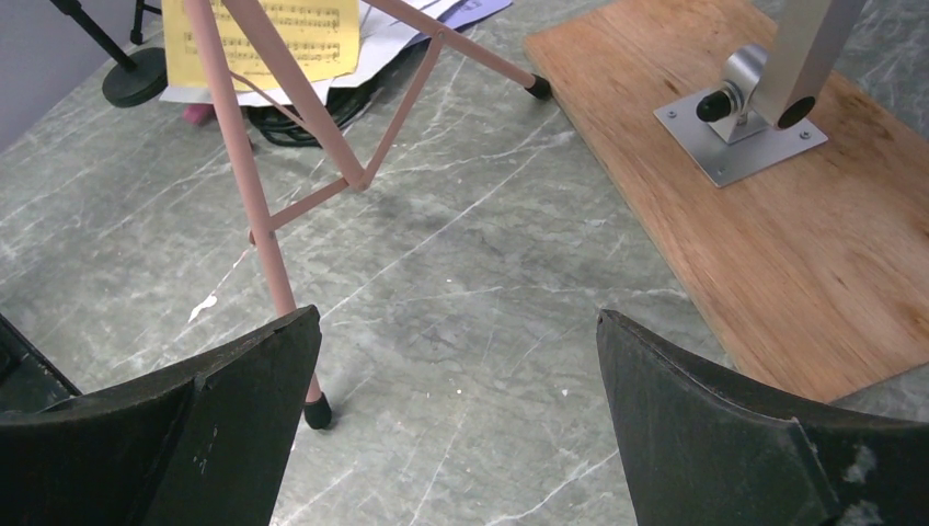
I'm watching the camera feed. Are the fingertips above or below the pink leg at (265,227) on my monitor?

below

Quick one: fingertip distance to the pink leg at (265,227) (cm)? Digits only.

20.3

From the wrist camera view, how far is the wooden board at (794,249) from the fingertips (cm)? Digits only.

31.4

